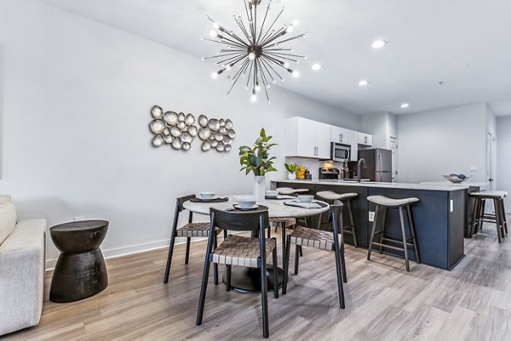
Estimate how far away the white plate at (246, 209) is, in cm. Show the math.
Endpoints: (233, 206), (258, 207)
Real size ≈ 18.4 cm
Size in pixels = √((258 − 233)² + (207 − 206)²) = 25 px
Focal length ≈ 250 px
Depth = focal length × real size / size in pixels = 250 × 18.4 / 25 = 184.0 cm
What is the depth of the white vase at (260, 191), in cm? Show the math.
Endpoints: (259, 175), (259, 204)
Real size ≈ 26.4 cm
Size in pixels = 204 − 175 = 29 px
Depth = focal length × real size / size in pixels = 250 × 26.4 / 29 = 227.6 cm
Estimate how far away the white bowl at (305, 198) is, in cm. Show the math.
Endpoints: (297, 198), (313, 198)
Real size ≈ 14.7 cm
Size in pixels = 313 − 297 = 16 px
Depth = focal length × real size / size in pixels = 250 × 14.7 / 16 = 229.7 cm
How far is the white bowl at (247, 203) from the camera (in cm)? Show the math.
Endpoints: (237, 204), (256, 202)
Real size ≈ 13.3 cm
Size in pixels = √((256 − 237)² + (204 − 202)²) = 19 px
Depth = focal length × real size / size in pixels = 250 × 13.3 / 19 = 175.0 cm
